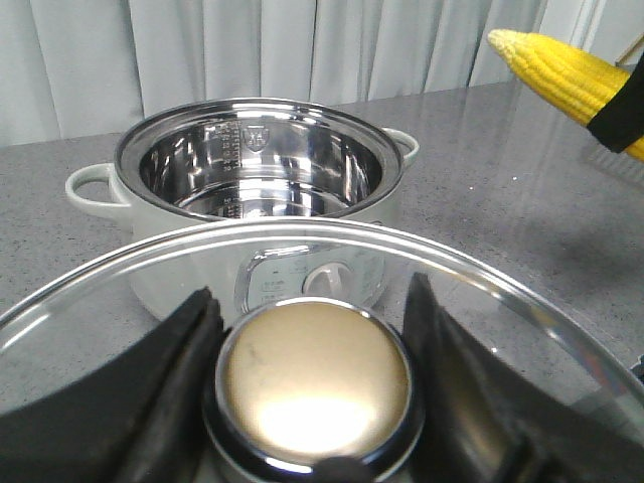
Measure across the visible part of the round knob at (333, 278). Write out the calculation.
True size ≈ 2.9 cm
Edges: (306, 276), (352, 281)
Apparent size = √((352 − 306)² + (281 − 276)²) = 46 px
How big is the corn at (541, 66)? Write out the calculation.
True size ≈ 11.9 cm
Edges: (488, 40), (608, 100)
Apparent size = √((608 − 488)² + (100 − 40)²) = 134 px
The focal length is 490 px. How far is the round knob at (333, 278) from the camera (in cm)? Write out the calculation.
Depth = focal length × true size / apparent size = 490 × 2.9 / 46 = 30.9 cm
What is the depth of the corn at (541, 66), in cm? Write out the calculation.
Depth = focal length × true size / apparent size = 490 × 11.9 / 134 = 43.5 cm
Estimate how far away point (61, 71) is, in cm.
65.4
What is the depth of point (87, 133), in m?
0.715
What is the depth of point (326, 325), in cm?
10.5
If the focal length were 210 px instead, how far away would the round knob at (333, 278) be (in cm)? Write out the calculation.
Depth = focal length × true size / apparent size = 210 × 2.9 / 46 = 13.2 cm
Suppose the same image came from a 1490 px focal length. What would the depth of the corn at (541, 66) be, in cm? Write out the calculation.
Depth = focal length × true size / apparent size = 1490 × 11.9 / 134 = 132.3 cm
